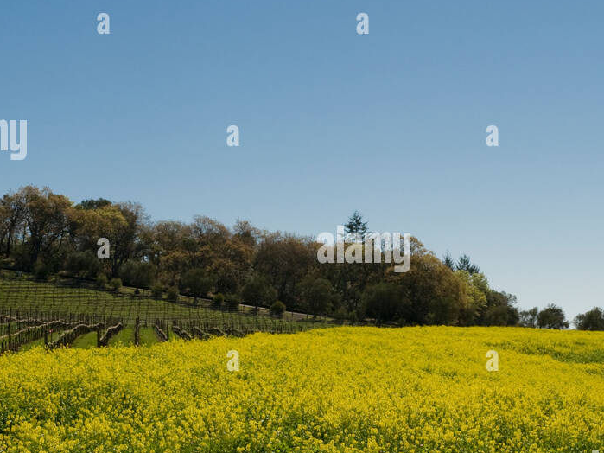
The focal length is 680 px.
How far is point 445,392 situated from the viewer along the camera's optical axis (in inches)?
699

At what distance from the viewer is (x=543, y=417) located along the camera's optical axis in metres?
14.5

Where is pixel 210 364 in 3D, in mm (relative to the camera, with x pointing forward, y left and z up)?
(23164, 3092, -4727)

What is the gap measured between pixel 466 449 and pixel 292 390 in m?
6.57

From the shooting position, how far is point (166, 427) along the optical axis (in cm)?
1409

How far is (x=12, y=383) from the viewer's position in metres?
18.0

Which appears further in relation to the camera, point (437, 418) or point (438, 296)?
point (438, 296)

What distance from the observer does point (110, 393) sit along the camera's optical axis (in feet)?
57.0

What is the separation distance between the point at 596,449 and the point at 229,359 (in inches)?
577

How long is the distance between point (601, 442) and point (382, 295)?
63.3 meters

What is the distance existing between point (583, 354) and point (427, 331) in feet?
46.6

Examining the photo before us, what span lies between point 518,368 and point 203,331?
3480 cm

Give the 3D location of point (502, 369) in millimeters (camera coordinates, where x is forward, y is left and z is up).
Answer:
(26861, -8235, -5871)

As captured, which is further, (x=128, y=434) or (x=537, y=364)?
(x=537, y=364)

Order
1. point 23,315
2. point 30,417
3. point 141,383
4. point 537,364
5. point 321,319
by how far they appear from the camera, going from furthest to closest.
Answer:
point 321,319 → point 23,315 → point 537,364 → point 141,383 → point 30,417

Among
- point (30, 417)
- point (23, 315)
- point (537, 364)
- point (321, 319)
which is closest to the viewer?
point (30, 417)

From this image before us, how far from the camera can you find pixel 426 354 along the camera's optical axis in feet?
105

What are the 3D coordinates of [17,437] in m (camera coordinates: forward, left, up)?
(13.78, 5.65, -4.25)

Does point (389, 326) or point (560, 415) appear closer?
point (560, 415)

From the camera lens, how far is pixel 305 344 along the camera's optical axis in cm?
3440

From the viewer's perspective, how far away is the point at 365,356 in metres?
29.4

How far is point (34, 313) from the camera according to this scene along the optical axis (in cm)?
6635

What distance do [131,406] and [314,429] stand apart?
17.1ft
